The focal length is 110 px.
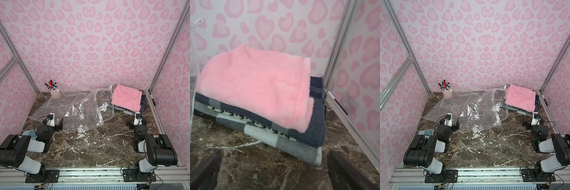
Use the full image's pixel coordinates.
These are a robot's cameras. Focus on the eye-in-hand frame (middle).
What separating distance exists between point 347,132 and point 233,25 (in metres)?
0.496

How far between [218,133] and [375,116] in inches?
16.69

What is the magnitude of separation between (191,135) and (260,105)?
18.6 centimetres

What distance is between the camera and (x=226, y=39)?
0.403 meters

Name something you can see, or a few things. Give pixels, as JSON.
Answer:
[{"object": "white slider clip", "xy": [198, 21]}]

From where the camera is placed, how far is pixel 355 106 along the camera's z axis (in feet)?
1.305

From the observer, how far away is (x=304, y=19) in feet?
1.359

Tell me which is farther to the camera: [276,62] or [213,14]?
[213,14]

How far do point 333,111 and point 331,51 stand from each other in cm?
26.2

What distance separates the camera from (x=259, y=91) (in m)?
0.172

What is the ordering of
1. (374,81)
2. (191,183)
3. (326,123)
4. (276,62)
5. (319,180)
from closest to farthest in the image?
(191,183)
(319,180)
(276,62)
(326,123)
(374,81)

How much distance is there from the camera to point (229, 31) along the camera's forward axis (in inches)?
15.45

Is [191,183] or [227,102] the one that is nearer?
[191,183]

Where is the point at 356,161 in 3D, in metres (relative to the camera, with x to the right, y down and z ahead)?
(0.142, 0.125, 0.229)

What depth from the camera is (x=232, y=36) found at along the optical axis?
40.3 cm

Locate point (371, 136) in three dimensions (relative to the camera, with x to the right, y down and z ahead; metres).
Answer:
(0.251, 0.115, 0.340)

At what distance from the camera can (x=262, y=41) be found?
16.88 inches

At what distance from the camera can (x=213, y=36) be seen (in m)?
0.392
